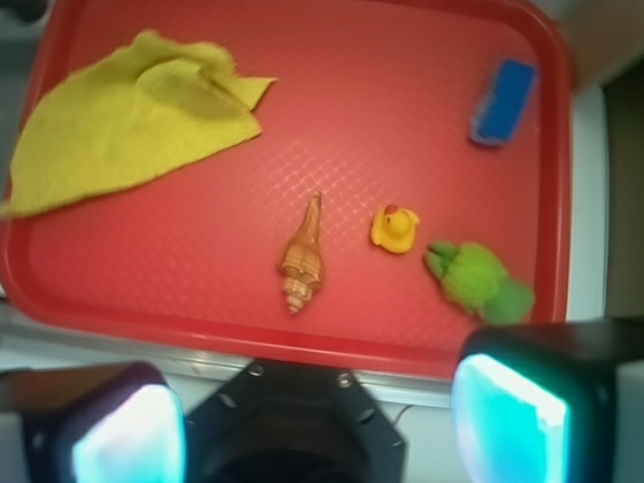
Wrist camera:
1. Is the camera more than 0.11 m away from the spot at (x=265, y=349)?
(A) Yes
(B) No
A
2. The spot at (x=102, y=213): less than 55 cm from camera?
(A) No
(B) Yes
B
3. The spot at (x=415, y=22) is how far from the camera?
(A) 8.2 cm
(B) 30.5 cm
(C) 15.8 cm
B
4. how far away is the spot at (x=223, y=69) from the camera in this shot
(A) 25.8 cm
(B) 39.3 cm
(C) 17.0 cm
A
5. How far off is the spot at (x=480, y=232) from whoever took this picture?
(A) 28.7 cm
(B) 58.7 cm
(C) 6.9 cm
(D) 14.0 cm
A
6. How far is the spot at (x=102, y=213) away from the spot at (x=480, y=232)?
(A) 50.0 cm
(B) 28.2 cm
B
